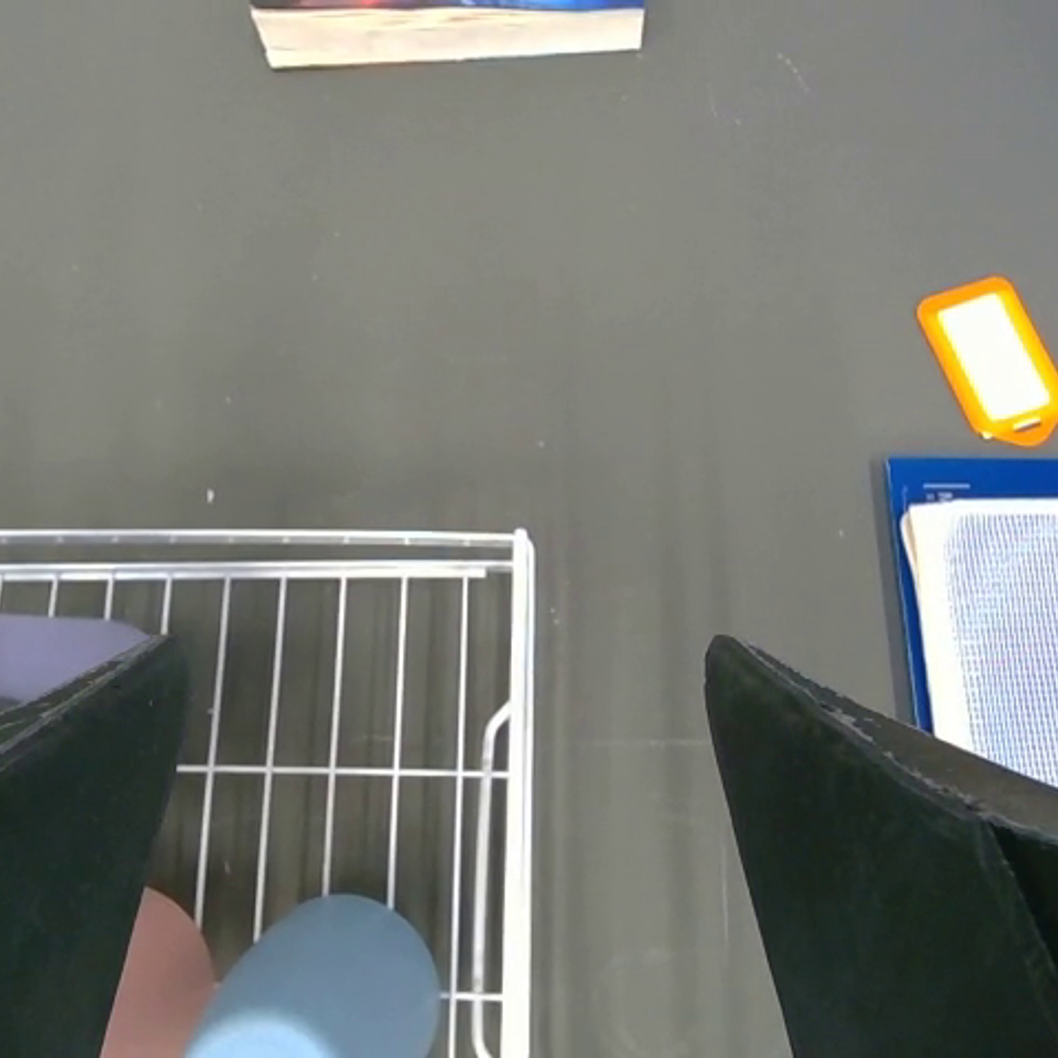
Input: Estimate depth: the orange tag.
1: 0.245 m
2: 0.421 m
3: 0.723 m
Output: 2: 0.421 m
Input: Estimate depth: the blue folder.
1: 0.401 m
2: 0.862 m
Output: 1: 0.401 m
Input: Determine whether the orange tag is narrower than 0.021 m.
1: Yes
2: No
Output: 2: No
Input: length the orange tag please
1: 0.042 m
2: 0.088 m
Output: 2: 0.088 m
